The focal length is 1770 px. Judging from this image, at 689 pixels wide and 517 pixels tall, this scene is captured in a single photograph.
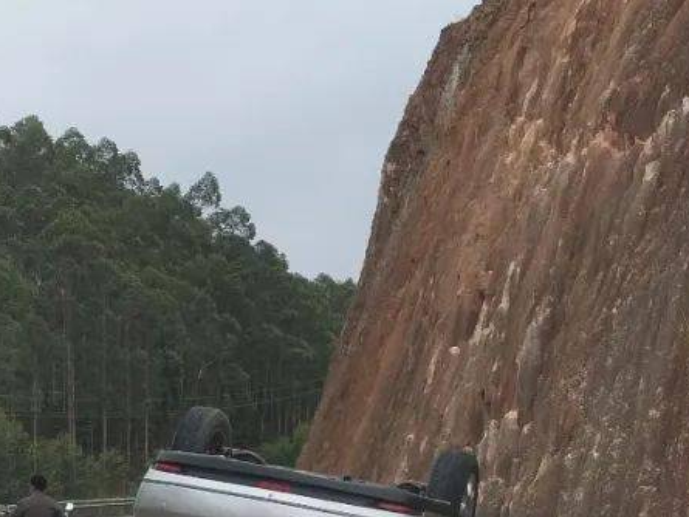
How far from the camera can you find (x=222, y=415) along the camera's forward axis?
11.1 m

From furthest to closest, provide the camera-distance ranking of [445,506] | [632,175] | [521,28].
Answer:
[521,28], [632,175], [445,506]

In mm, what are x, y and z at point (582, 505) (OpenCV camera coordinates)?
(1518, 1573, 11296)

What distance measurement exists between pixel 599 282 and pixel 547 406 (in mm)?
997

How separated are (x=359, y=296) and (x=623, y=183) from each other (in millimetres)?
15911

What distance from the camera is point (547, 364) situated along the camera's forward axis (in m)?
13.6

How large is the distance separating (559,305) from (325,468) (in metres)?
11.1

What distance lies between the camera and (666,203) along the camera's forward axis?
1231 cm

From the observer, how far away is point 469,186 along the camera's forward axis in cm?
2193

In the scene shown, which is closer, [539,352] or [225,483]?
[225,483]

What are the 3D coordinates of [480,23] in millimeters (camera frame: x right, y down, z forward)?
(2184, -3761, 28385)

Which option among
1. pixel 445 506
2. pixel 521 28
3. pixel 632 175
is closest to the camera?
pixel 445 506

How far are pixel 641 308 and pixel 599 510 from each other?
1.43m

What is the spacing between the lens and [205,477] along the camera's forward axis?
31.2 feet

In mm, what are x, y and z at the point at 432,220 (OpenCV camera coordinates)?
(1174, -505, 23559)

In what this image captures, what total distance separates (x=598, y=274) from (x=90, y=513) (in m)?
57.5

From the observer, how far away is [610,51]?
16471mm

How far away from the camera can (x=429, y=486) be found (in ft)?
31.6

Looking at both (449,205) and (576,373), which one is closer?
(576,373)

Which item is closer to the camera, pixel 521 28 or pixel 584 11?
pixel 584 11

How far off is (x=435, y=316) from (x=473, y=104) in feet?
15.4

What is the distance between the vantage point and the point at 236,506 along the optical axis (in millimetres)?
9337

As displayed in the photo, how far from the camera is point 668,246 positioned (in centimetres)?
1178
